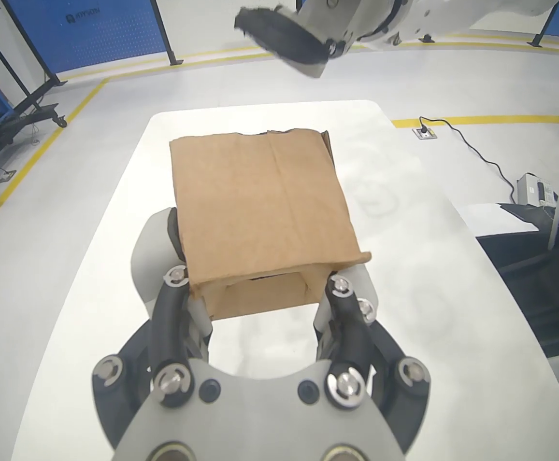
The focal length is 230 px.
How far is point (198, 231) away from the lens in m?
0.09

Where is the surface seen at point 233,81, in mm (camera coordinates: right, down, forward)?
(-438, -1422, 2124)

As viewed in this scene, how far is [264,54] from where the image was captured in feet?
8.28

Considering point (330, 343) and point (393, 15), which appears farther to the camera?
point (393, 15)

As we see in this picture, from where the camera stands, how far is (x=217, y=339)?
0.866 feet

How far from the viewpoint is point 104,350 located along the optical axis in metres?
0.25

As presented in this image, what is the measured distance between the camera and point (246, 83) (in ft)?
6.84

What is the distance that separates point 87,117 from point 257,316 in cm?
259.4

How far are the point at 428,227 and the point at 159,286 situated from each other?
39.6 centimetres

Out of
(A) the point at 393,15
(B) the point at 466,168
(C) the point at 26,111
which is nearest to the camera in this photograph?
(A) the point at 393,15

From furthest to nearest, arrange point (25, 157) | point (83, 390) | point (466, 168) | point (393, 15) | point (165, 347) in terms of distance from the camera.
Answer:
1. point (25, 157)
2. point (466, 168)
3. point (83, 390)
4. point (393, 15)
5. point (165, 347)

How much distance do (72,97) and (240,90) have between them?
6.158 ft

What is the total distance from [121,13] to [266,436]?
3452 millimetres

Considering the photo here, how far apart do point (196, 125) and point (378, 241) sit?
0.49m

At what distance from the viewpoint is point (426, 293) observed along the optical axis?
0.998 feet

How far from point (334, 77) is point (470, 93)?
1.10 metres

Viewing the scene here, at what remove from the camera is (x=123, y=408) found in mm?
59

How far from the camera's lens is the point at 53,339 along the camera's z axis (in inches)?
9.97

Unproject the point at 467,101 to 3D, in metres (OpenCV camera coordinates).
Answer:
(1.457, -0.997, 1.774)

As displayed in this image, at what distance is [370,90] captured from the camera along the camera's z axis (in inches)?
75.11

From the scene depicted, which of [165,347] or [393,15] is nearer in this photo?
[165,347]

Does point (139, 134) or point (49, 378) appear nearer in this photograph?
point (49, 378)

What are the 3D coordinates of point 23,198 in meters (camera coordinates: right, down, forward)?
(-1.662, -0.207, 1.283)
